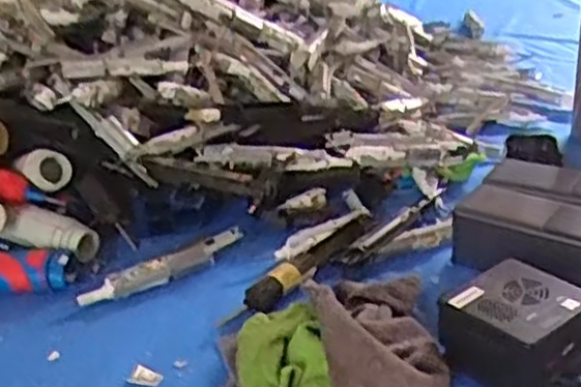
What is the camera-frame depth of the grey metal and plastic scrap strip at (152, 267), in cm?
61.6
